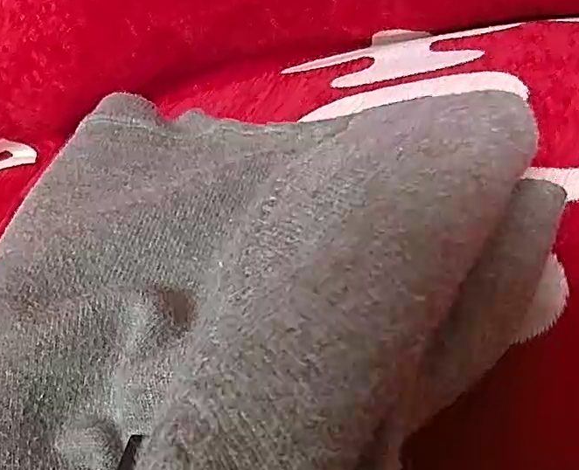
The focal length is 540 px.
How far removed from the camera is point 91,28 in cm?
38.7

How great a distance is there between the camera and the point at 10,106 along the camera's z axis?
1.570 feet

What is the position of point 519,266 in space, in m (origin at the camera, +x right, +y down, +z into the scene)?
(0.063, 0.007, 0.137)

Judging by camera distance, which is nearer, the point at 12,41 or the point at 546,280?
the point at 546,280

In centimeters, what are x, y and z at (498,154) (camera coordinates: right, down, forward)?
(5.7, -2.3, 14.0)

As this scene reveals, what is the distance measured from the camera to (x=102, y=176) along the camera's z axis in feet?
0.742

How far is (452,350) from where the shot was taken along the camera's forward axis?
0.125 m

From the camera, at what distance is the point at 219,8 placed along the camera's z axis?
0.359 metres

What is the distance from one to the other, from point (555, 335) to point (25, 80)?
1.527 ft

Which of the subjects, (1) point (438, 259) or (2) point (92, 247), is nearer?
(1) point (438, 259)

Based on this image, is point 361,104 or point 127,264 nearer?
point 127,264

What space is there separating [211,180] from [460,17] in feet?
0.765

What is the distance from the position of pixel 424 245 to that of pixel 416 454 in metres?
0.075

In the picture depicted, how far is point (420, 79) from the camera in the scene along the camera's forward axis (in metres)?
0.314

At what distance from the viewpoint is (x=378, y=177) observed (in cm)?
13.6

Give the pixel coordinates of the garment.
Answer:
(223, 279)

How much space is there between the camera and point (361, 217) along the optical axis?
0.125 meters

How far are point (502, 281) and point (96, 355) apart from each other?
0.379ft
